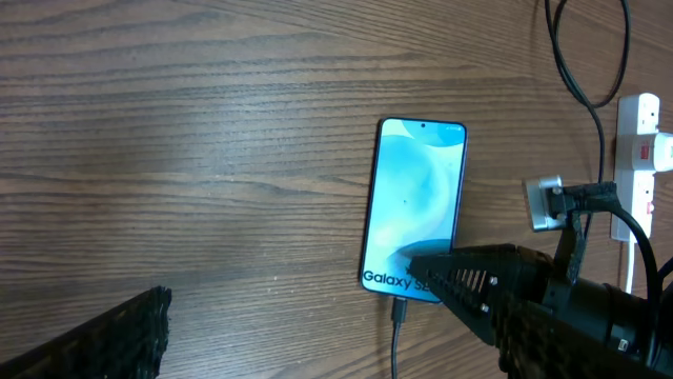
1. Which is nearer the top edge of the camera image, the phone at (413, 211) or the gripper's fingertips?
The phone at (413, 211) is nearer the top of the camera image than the gripper's fingertips.
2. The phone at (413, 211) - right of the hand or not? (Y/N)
Y
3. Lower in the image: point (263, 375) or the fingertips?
In the image, point (263, 375) appears lower than the fingertips.
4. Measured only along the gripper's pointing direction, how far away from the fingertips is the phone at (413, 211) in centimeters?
20.2 centimetres in the pointing direction.
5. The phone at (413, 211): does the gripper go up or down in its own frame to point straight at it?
Shift down.
